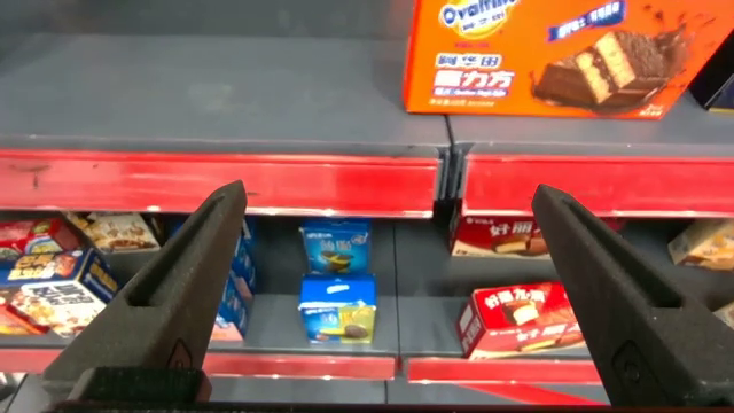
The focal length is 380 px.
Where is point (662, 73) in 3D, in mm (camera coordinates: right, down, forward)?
(180, -80, 224)

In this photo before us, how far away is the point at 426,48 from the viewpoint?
21.9cm

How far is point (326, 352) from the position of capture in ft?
1.783

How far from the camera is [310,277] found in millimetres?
492

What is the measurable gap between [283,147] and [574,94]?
189 millimetres

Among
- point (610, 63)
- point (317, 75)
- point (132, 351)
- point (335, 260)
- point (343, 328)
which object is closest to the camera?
point (132, 351)

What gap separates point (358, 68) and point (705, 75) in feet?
0.796

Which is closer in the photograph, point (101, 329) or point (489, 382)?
point (101, 329)

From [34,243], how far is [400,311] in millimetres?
567

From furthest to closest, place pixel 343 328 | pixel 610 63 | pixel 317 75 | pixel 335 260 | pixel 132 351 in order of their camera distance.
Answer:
1. pixel 335 260
2. pixel 343 328
3. pixel 317 75
4. pixel 610 63
5. pixel 132 351

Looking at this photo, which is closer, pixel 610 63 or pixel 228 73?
pixel 610 63

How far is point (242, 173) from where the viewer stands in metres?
0.240

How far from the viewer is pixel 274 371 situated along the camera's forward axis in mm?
559

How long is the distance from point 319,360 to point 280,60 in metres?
0.423

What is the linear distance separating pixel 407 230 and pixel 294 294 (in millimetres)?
227

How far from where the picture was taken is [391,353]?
0.546 metres

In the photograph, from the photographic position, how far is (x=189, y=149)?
241 mm

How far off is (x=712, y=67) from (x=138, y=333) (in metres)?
0.348

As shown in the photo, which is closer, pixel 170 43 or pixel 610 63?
pixel 610 63

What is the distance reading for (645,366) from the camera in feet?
0.247

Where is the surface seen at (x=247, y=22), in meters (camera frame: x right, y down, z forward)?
(-0.110, -0.171, 0.345)

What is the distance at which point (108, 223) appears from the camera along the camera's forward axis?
1.904 feet

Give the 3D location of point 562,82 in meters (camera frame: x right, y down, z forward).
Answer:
(0.123, -0.077, 0.232)
